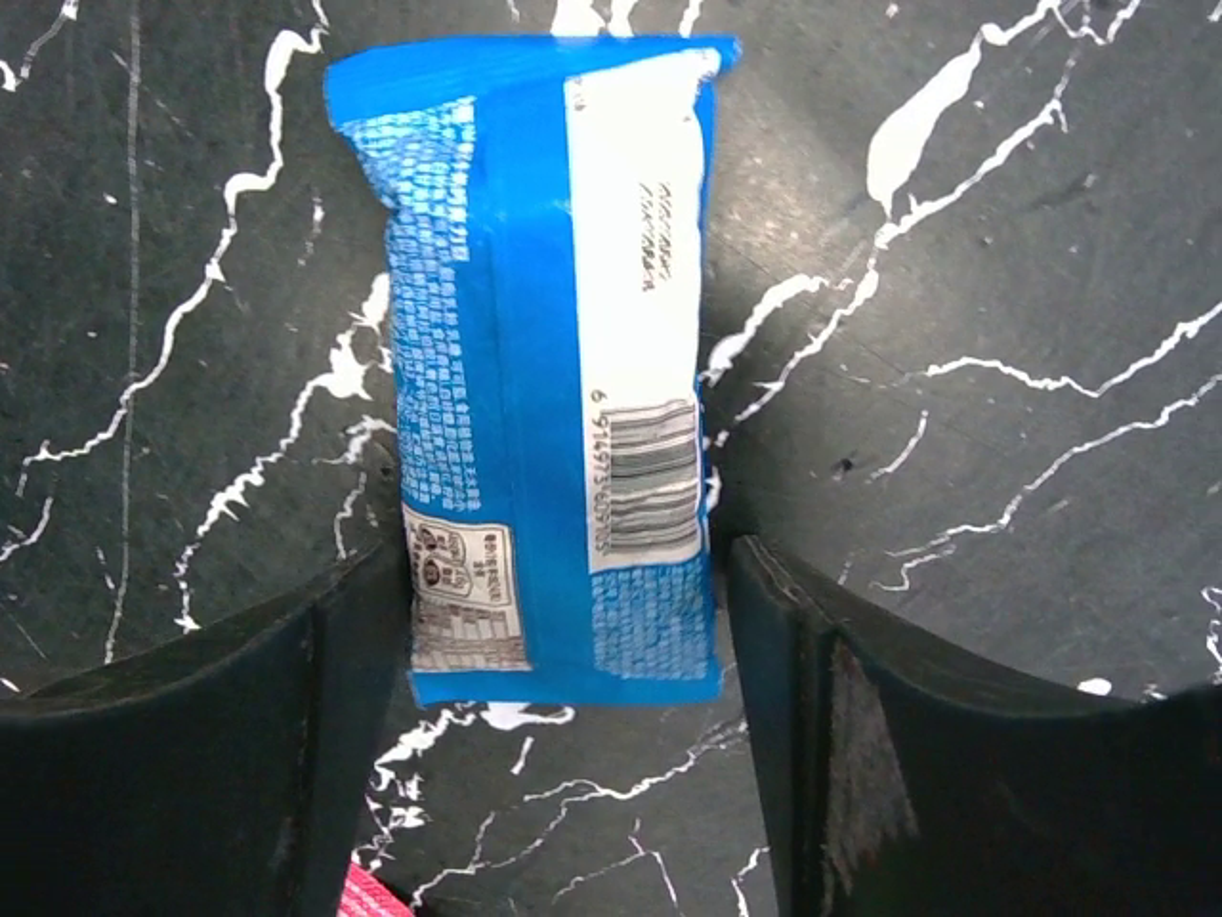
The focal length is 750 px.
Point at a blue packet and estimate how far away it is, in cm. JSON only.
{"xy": [545, 365], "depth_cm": 11.7}
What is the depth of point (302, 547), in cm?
15.4
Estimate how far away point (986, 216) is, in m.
0.129
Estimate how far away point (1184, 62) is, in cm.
12.1
